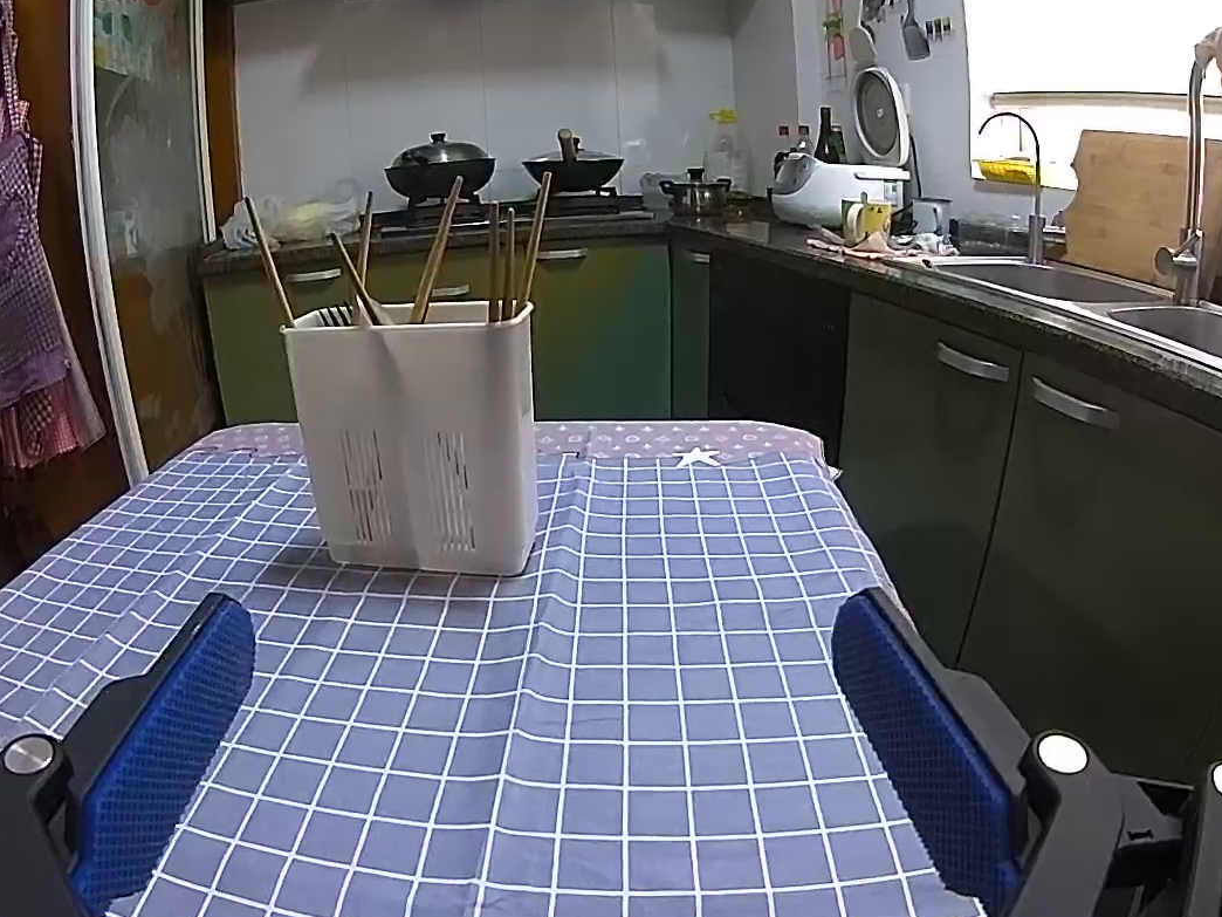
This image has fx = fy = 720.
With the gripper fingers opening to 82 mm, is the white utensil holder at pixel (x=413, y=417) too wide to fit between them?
yes
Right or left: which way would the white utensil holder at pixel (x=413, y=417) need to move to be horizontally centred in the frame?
right
